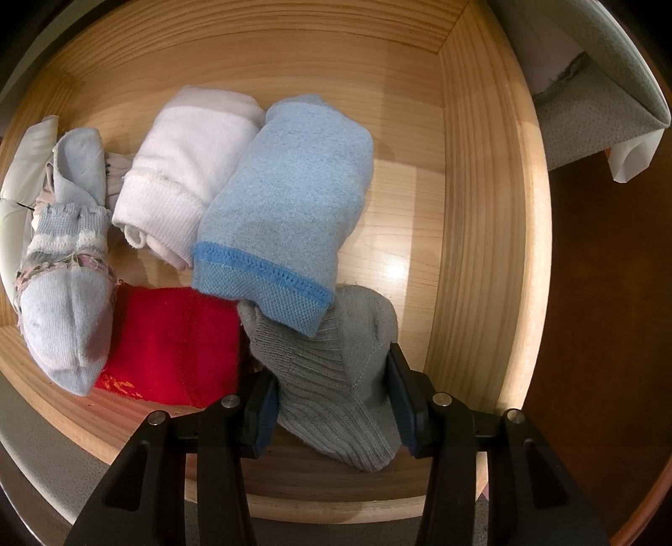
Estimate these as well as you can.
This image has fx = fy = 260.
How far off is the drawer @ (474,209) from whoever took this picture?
I'd say 10.8 cm.
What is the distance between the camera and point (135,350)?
It's 10.3 cm away.
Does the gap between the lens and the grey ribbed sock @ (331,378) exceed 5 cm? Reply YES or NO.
YES
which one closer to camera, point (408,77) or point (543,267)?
Point (543,267), it seems.
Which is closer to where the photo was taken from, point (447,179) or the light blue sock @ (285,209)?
The light blue sock @ (285,209) is in front.
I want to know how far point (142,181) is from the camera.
Around 8.5 cm.
